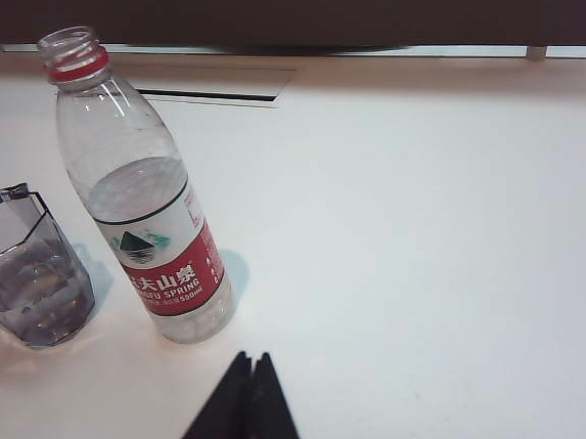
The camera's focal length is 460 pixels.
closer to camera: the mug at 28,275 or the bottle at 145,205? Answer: The bottle.
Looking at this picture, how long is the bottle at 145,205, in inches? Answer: About 8.9 in.
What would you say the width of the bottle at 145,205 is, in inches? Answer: About 2.3 in.
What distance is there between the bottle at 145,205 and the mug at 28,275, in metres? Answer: About 0.126 m.
